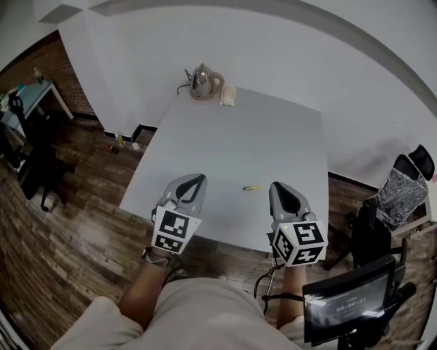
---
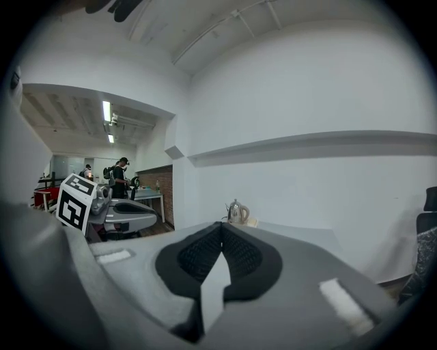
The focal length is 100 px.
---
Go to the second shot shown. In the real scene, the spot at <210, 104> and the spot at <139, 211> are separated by 1.238 metres, point to point.
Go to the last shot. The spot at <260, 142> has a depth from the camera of 0.764 metres.
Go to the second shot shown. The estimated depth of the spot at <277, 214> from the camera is 0.765 metres.
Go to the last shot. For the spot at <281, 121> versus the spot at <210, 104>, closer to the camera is the spot at <281, 121>.
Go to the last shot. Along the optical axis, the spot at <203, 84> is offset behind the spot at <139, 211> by 0.992 metres.
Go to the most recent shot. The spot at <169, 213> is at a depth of 1.989 metres.
